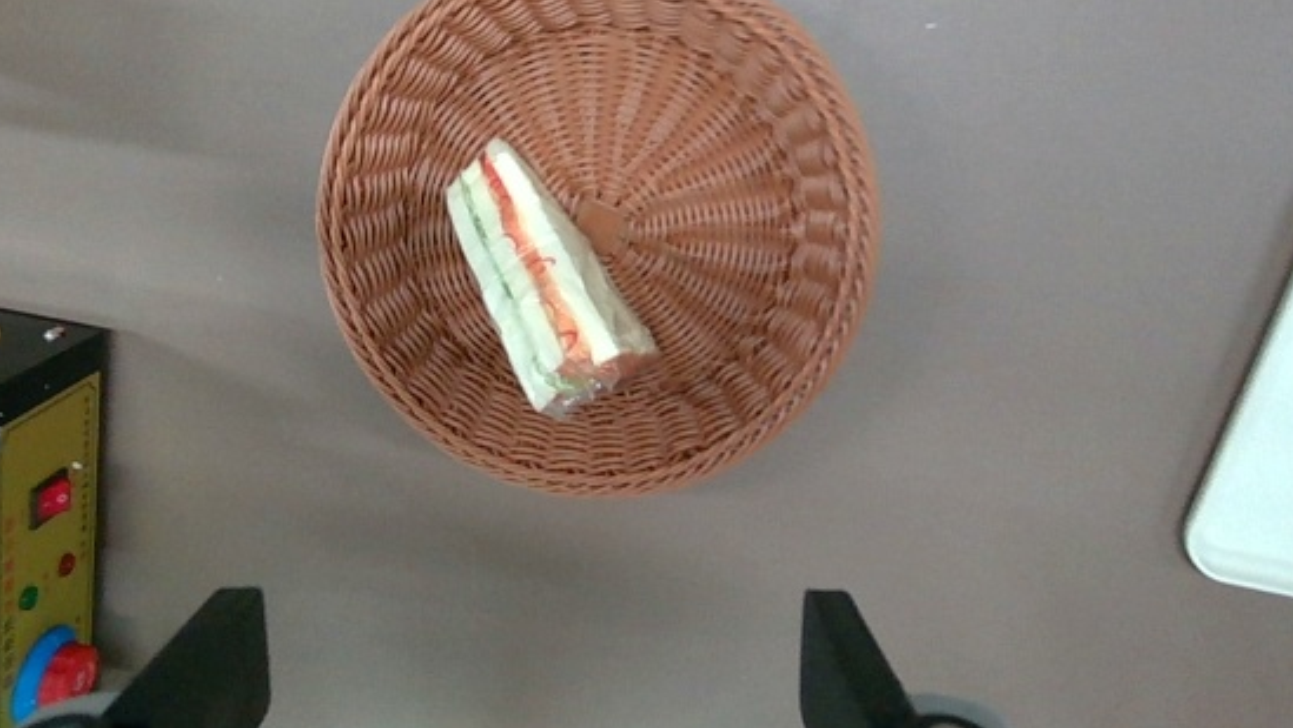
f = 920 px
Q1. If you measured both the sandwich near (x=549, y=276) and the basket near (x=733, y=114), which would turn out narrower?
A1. the sandwich

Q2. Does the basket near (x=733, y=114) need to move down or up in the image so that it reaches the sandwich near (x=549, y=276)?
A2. down

